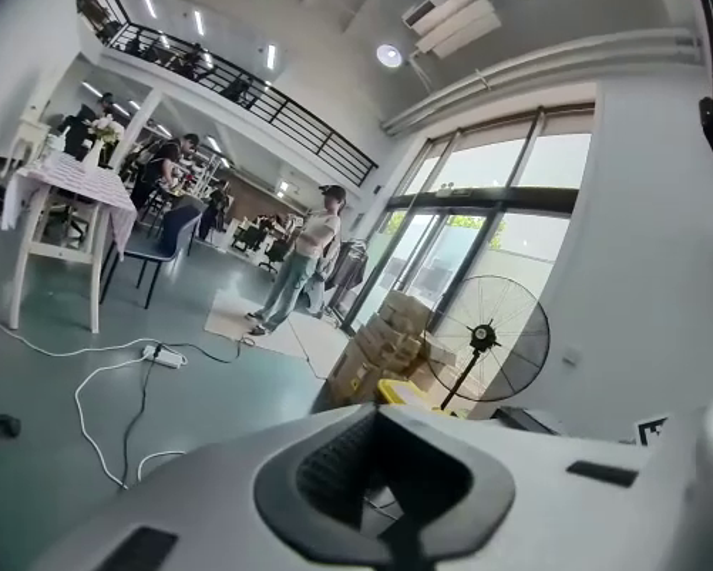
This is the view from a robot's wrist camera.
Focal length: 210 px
Give the depth of the surface at x=478, y=257 relative to the camera.
A) 2.22 m B) 1.31 m
A) 2.22 m
Quick sanity check: the surface at x=181, y=237 more than 2 m out from the camera?
A) No B) Yes
A) No
Need the farther of the surface at x=330, y=380 and the surface at x=214, y=155 from the camera.
A) the surface at x=330, y=380 B) the surface at x=214, y=155
B) the surface at x=214, y=155
